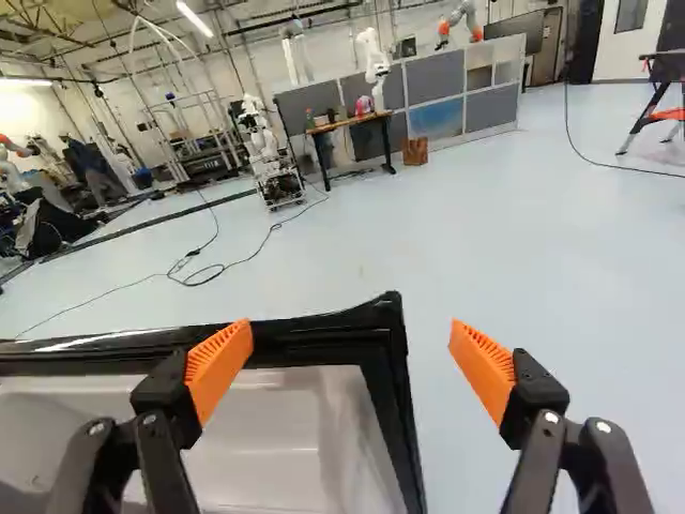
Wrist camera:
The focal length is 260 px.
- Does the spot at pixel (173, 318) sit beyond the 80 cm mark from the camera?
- Yes
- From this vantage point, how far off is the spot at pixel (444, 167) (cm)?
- 310.5 cm
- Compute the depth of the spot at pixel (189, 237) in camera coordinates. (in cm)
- 288.1 cm
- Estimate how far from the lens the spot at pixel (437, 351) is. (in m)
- 1.066 m
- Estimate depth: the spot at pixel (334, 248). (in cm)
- 198.7 cm
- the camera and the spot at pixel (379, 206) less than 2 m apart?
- No
